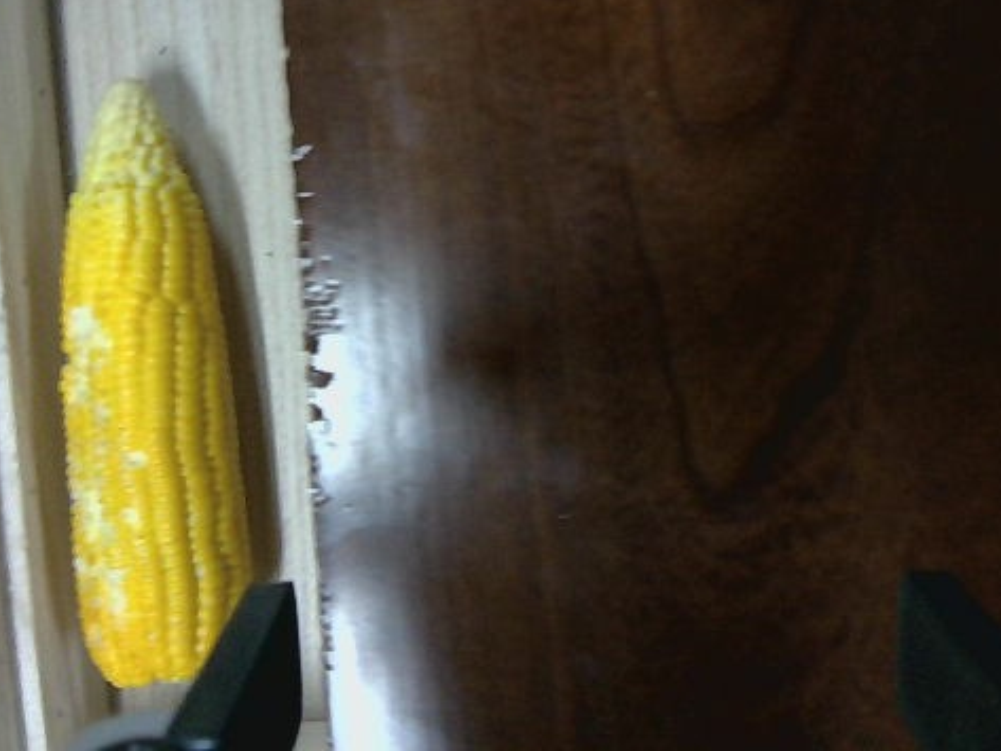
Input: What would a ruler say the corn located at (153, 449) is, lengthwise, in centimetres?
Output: 18.0 centimetres.
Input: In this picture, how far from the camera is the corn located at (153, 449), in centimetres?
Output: 28.7 centimetres.
